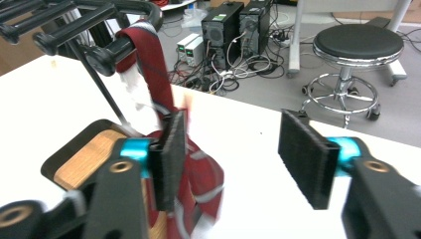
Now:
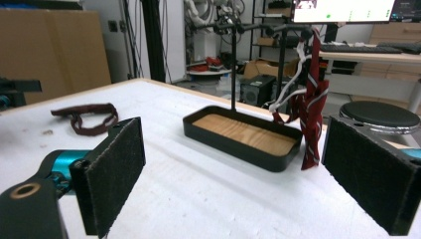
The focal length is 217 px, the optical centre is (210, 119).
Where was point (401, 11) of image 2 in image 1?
out of view
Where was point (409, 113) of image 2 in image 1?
[392, 34]
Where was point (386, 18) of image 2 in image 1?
out of view
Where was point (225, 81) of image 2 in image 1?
[191, 14]
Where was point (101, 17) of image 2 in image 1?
out of view
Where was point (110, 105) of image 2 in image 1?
out of view
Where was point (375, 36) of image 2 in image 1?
out of view
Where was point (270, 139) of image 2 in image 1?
hidden
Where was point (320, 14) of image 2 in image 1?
out of view
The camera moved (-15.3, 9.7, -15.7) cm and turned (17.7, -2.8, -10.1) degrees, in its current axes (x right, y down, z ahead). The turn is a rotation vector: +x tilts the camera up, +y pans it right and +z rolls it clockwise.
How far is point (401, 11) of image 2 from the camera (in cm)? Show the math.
Match in image 1: out of view, so can't triangulate
Depth by eye: about 132.5 cm
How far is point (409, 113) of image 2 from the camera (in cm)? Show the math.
Match in image 1: (392, 34)
Lens distortion: small
Corrected for the turn = (392, 34) rotated by (-17.7, 2.8, 10.1) degrees = (408, 136)
Disparity in y = 136 - 113 = 23 px
Pixels from centre = 136 - 119 = 17 px
Depth = (focal length * move down - pixels from centre * move ahead) / disparity = (217 * 9.7 - 17 * (-15.7)) / 23 = (2104.9 - (-266.9)) / 23 = 2371.8 / 23 = 103.1 cm
